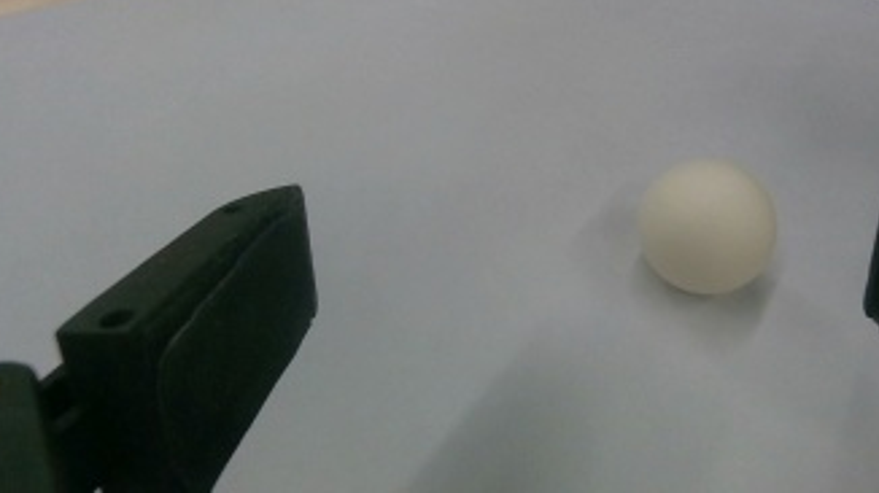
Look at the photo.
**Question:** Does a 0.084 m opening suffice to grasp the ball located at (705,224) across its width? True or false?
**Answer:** True.

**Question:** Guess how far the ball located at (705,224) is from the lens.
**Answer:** 16.0 cm.

